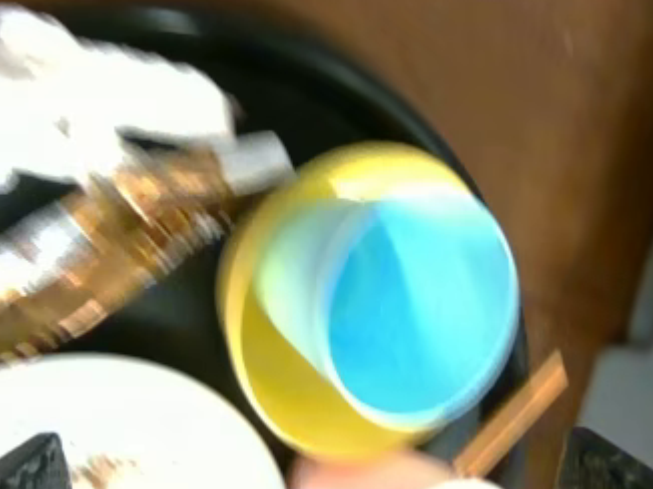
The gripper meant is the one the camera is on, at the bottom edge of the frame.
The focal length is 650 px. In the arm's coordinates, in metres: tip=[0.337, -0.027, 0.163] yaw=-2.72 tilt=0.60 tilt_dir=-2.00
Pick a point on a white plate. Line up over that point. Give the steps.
White plate: at (127, 407)
Going straight down, the gripper lands at: (115, 298)
Gap right in the picture ≈ 0.005 m
Gap up in the picture ≈ -0.044 m
Picture right, in the arm's axes = (cos(yaw), sin(yaw)) = (cos(-2.72), sin(-2.72)) = (-0.912, -0.409)
Picture up, in the arm's axes = (-sin(yaw), cos(yaw)) = (0.409, -0.912)
Move = gap right × picture right + gap up × picture up = 0.005 × (-0.912, -0.409) + (-0.044) × (0.409, -0.912) = (-0.023, 0.038) m
Target = tip + move = (0.337, -0.027) + (-0.023, 0.038) = (0.314, 0.011) m
Length of the move = √((-0.023)² + 0.038²) = 0.044 m
Lined up before the move (within 0.02 m)? 0.044 ≥ 0.02, so no
